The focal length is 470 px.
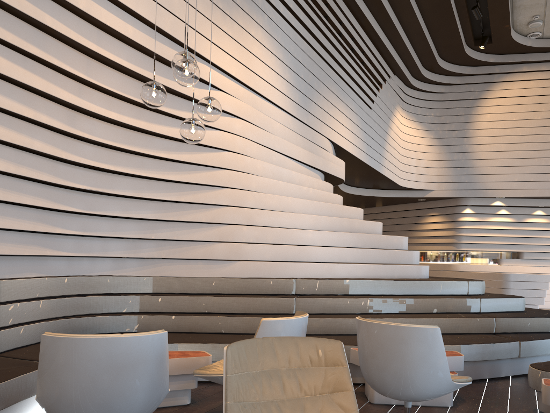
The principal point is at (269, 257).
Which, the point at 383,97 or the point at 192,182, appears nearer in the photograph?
the point at 192,182

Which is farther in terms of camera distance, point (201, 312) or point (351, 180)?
point (351, 180)

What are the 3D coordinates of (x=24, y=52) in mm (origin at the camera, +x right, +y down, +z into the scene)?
(-1527, -1277, 2956)

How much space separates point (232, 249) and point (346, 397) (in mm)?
2898

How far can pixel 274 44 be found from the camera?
17.6ft

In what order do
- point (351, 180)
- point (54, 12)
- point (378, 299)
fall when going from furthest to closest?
point (351, 180), point (378, 299), point (54, 12)

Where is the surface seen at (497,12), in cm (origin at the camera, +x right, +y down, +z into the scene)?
(437, -471, 909)

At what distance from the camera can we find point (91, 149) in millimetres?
3735

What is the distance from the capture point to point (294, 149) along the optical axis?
19.1 ft

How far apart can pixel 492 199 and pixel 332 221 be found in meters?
7.56

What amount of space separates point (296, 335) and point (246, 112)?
2823 millimetres

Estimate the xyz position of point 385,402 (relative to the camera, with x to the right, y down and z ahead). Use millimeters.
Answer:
(901, 1124, 3681)

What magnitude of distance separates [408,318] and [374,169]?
16.5 feet

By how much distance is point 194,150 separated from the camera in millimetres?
4444

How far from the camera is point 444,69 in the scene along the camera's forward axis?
10947 mm

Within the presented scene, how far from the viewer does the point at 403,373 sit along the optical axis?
8.90 ft

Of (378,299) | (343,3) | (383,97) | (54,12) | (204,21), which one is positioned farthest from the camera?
(383,97)

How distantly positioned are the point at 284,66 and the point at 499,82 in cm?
786

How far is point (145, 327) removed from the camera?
4.46 m

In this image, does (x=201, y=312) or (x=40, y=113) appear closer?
(x=40, y=113)

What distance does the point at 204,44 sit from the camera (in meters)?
4.21

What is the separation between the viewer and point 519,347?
4644mm

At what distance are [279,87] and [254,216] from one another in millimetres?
1693
